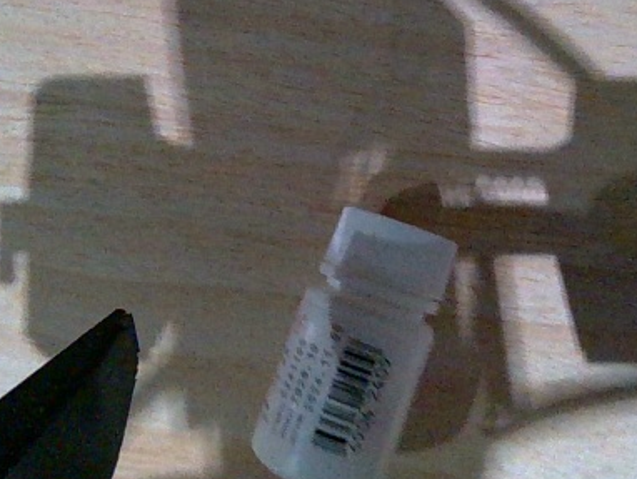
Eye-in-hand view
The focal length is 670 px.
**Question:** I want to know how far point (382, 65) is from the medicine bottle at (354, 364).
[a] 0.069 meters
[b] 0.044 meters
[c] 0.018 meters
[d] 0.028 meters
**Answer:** a

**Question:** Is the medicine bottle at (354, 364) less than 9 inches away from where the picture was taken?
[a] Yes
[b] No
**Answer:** a

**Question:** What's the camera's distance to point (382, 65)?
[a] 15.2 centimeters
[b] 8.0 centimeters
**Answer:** a

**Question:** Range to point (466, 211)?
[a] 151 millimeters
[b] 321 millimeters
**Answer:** a

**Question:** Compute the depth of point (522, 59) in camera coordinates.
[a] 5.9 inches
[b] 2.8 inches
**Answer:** a

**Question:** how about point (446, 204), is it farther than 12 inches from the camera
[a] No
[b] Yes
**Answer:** a

